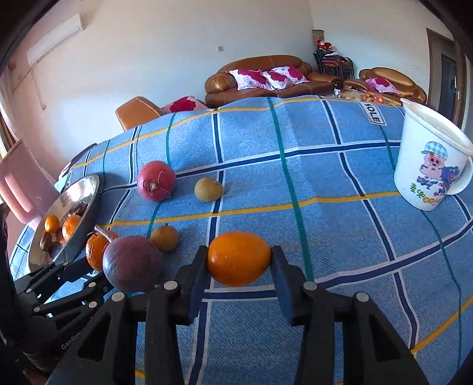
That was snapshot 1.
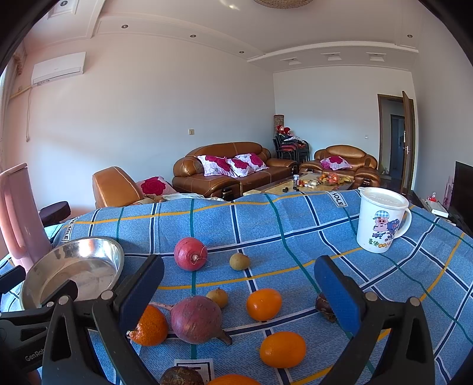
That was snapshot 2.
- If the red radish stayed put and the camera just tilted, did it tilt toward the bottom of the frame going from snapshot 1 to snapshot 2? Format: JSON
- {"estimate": "no"}
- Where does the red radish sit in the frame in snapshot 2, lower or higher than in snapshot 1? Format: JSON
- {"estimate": "lower"}
